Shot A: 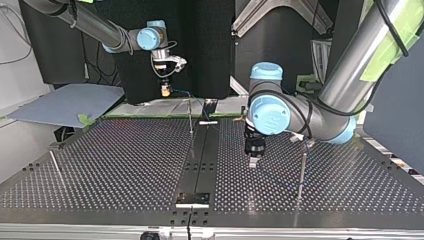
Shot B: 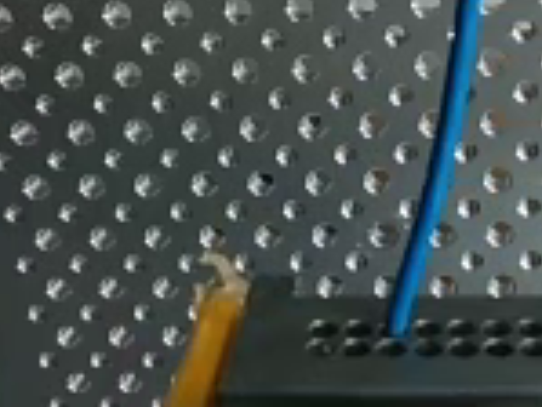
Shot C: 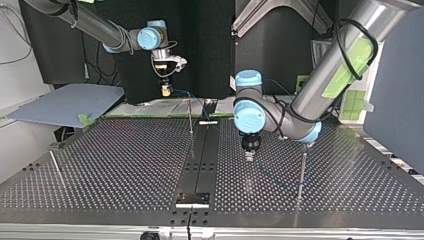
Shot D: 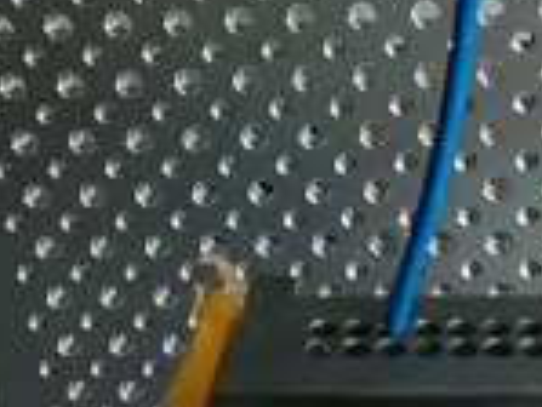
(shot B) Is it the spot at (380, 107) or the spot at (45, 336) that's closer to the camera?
It's the spot at (380, 107).
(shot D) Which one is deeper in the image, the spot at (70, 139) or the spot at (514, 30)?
It's the spot at (70, 139).
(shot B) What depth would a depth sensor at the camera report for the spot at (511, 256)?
Looks like 0.365 metres.
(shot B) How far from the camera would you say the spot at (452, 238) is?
0.367 metres, roughly.
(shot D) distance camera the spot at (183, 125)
The depth is 0.372 metres.
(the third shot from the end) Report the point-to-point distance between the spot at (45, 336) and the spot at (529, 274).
Roughly 0.181 metres.
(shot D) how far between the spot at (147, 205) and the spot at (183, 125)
Best guess: 0.034 metres.
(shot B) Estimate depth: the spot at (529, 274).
Around 0.368 metres.
